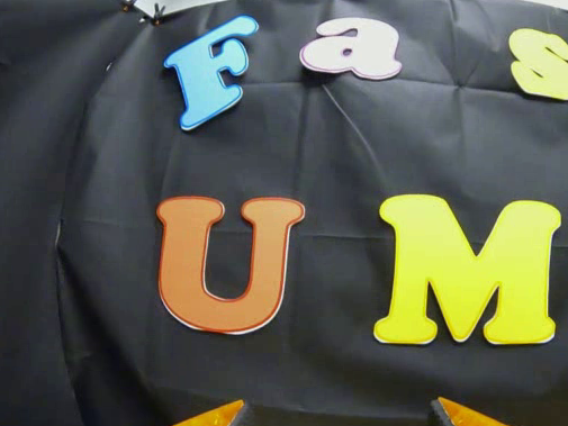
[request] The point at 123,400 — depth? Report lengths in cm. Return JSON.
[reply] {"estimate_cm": 63.7}
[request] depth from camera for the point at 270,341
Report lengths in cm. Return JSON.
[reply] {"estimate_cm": 59.6}
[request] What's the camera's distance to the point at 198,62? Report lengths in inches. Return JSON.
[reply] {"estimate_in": 31.2}
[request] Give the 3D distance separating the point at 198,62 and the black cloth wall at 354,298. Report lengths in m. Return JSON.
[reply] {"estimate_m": 0.702}
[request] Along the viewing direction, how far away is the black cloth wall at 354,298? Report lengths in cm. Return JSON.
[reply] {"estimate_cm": 57.8}
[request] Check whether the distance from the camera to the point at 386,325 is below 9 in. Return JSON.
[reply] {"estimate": false}
